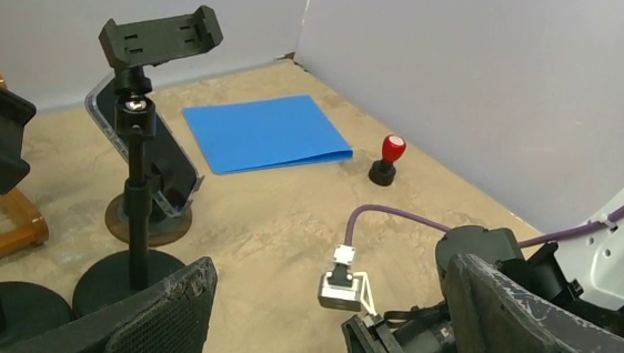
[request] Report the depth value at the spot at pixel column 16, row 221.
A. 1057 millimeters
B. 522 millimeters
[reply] B. 522 millimeters
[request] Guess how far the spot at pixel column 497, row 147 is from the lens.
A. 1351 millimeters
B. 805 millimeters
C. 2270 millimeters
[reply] B. 805 millimeters
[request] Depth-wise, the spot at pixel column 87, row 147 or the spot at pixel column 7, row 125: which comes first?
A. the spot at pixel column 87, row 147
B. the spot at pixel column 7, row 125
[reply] B. the spot at pixel column 7, row 125
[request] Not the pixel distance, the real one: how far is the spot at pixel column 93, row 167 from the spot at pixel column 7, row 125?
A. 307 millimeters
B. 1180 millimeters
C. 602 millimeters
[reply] A. 307 millimeters
